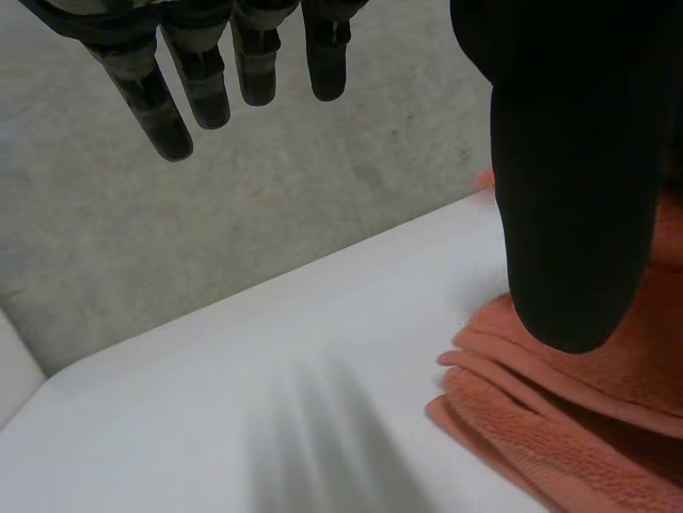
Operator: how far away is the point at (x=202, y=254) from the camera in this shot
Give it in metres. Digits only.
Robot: 0.676
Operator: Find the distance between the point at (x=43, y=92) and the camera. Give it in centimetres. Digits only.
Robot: 57.7
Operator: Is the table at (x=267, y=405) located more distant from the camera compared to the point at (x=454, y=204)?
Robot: Nope.
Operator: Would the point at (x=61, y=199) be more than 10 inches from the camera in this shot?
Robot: Yep.
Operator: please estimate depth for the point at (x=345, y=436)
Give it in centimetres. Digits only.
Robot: 28.3
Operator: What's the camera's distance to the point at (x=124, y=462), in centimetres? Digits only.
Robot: 34.6
